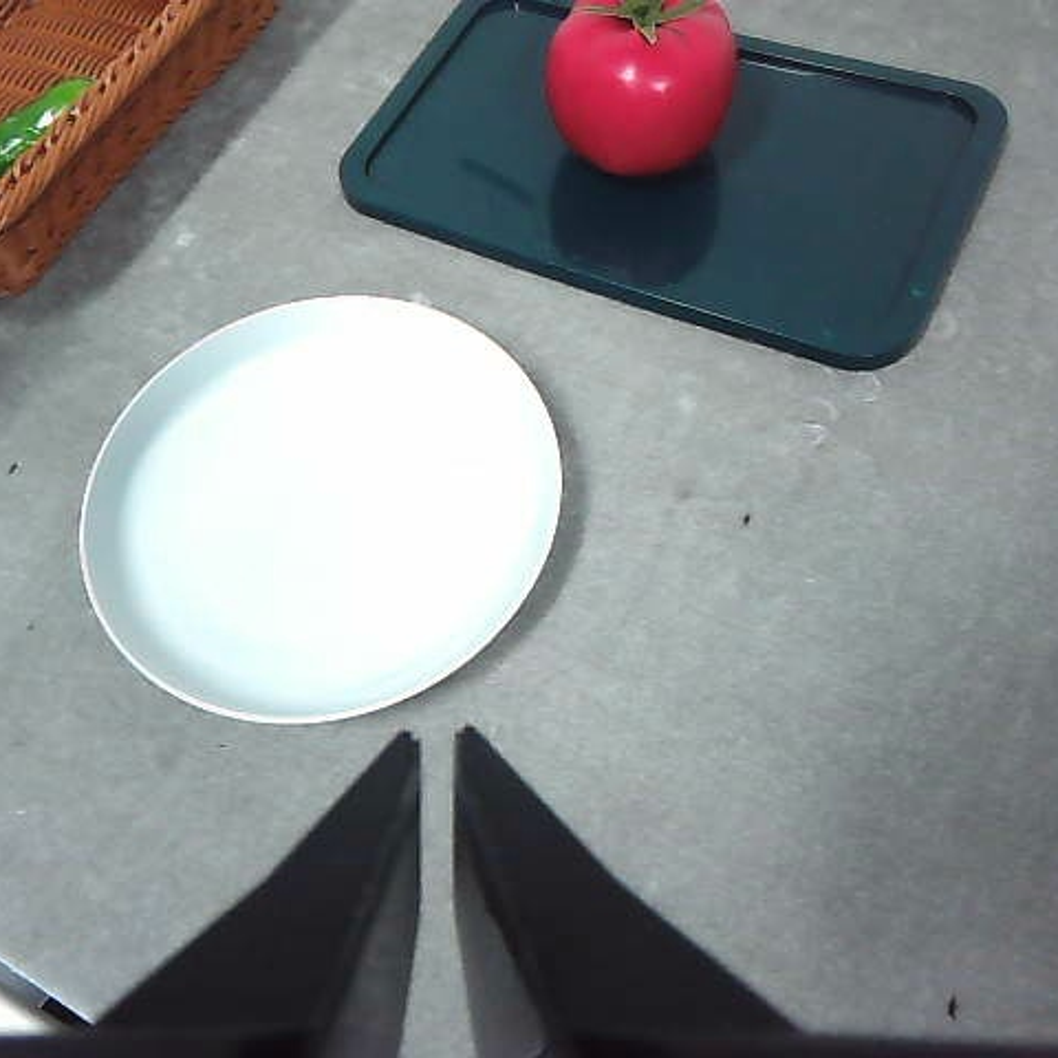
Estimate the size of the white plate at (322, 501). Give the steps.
Physical size ~ 18.6 cm
Edges: (100, 620), (541, 399)
Size in pixels = sqrt((541 - 100)**2 + (620 - 399)**2) = 493 px
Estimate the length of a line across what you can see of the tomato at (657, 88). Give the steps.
Physical size ~ 7.4 cm
Edges: (547, 88), (730, 88)
Size in pixels = 730 - 547 = 183 px
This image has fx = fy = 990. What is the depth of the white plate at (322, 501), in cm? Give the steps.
Distance = focal length * physical size / size in pixels = 990 * 18.6 / 493 = 37.4 cm
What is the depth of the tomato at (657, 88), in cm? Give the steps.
Distance = focal length * physical size / size in pixels = 990 * 7.4 / 183 = 40.0 cm
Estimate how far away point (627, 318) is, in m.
0.419
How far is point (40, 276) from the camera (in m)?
0.473
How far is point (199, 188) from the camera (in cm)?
49.1
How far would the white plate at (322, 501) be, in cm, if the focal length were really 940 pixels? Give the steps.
Distance = focal length * physical size / size in pixels = 940 * 18.6 / 493 = 35.5 cm
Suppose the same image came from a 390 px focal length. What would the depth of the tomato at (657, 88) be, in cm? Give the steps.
Distance = focal length * physical size / size in pixels = 390 * 7.4 / 183 = 15.8 cm
